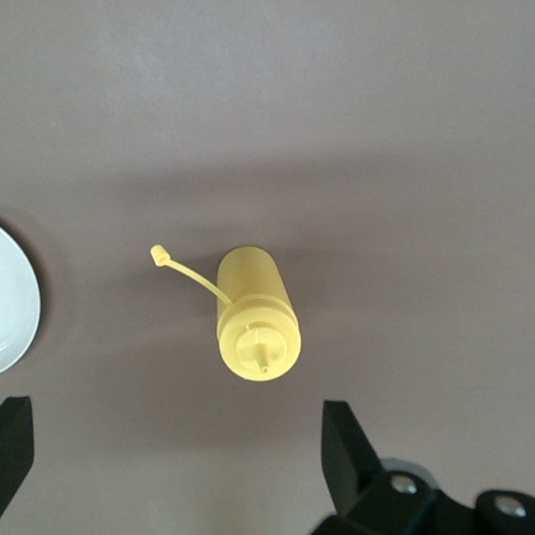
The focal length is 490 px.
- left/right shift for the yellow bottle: right: 44mm
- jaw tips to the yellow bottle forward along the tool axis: 194mm
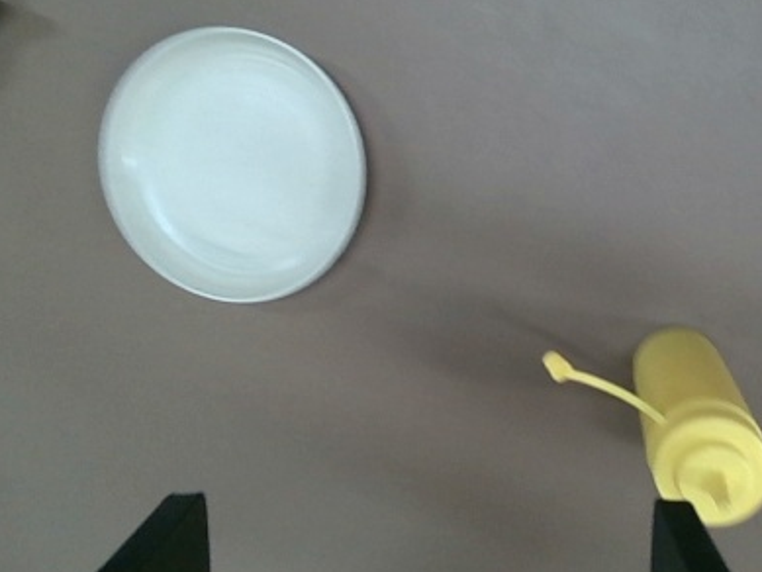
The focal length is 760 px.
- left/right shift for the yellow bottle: right: 128mm
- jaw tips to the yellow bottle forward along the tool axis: 217mm
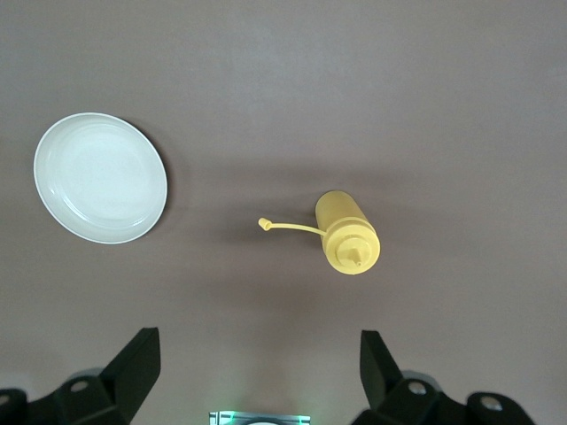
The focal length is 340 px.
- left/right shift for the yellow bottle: right: 82mm
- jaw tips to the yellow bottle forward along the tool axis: 212mm
